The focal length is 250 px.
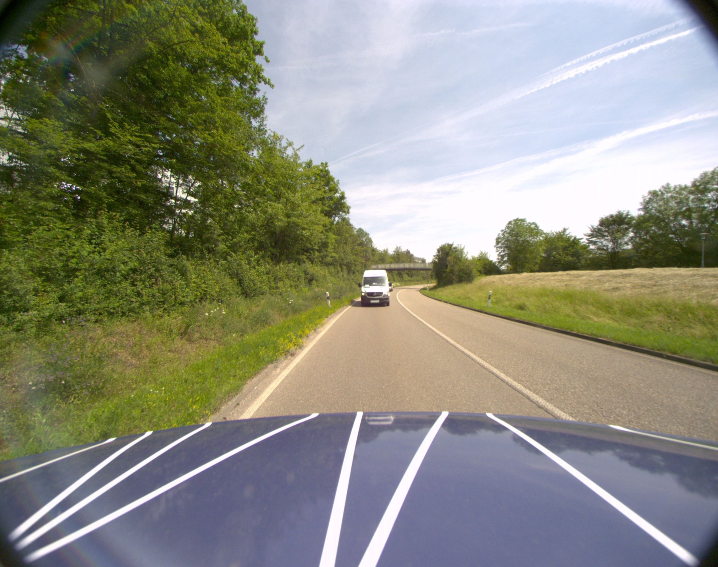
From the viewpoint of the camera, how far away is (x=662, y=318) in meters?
8.02

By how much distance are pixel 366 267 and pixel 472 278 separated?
28.2 meters

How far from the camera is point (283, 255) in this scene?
2104cm

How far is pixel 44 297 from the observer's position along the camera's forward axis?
4.45 metres

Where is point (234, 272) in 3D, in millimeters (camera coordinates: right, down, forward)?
(-5853, -646, 11707)

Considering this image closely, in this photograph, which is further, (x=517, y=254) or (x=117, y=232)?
(x=517, y=254)

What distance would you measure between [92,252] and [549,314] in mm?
15830

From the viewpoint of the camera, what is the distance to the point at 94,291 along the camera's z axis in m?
5.27

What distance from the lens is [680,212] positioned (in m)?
28.2

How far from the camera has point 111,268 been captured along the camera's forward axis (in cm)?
560

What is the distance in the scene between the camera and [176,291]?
7246 mm

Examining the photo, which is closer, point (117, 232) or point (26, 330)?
point (26, 330)

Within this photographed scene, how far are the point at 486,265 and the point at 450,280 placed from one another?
8.72 metres

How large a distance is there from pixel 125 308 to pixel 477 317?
12.9 metres

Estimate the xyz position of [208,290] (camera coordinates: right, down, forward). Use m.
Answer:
(-5.36, 0.14, 8.92)

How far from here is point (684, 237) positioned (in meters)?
27.1

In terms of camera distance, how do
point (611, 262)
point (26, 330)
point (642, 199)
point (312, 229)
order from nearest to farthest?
1. point (26, 330)
2. point (312, 229)
3. point (642, 199)
4. point (611, 262)

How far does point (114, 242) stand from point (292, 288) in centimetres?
1106

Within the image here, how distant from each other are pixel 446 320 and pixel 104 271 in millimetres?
11296

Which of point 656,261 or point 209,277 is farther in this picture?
point 656,261

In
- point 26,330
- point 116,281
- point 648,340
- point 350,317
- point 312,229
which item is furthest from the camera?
point 312,229

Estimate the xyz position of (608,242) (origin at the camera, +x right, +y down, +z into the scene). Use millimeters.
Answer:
(40992, -7310, 41653)

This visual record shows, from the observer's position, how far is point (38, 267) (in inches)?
171
